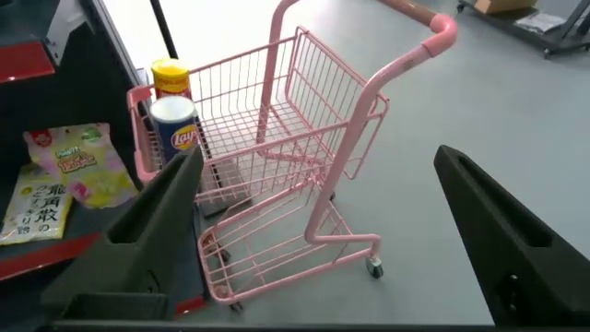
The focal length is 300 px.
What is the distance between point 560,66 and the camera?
6.820 feet

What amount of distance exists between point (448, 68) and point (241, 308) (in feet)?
6.48

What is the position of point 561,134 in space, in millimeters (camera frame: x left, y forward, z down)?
(-1465, 1652, -197)

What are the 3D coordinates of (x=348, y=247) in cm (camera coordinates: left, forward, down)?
(-21.7, 118.1, 30.3)

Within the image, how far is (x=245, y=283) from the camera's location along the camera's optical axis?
108.1 cm

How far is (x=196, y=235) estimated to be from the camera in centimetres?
114.9

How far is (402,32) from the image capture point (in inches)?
99.39

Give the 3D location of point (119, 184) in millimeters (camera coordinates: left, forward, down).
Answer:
(405, 709, 35)

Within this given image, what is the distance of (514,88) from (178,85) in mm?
2143

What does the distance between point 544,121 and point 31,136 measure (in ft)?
7.42

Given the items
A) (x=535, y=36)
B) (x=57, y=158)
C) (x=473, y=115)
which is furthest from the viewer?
(x=535, y=36)

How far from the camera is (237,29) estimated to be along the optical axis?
256.5 cm

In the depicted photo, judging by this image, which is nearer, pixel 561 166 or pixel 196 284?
pixel 196 284

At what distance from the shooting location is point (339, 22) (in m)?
2.71

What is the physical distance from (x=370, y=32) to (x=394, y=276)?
2115 millimetres

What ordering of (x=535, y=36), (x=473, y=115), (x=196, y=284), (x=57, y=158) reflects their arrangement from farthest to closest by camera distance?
(x=535, y=36) → (x=473, y=115) → (x=196, y=284) → (x=57, y=158)

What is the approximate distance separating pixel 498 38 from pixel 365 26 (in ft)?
3.37

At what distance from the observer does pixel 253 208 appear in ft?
3.93

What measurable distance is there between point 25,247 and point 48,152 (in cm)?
22.0

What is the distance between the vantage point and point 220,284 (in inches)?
41.13

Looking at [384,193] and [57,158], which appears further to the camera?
[384,193]

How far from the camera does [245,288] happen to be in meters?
1.07

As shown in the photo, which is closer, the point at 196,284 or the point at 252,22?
the point at 196,284
